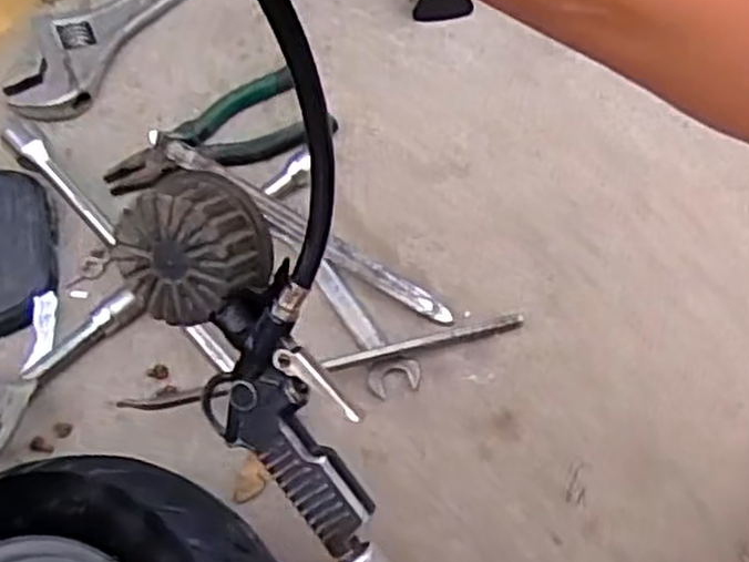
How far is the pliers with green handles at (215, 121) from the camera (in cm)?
71.0
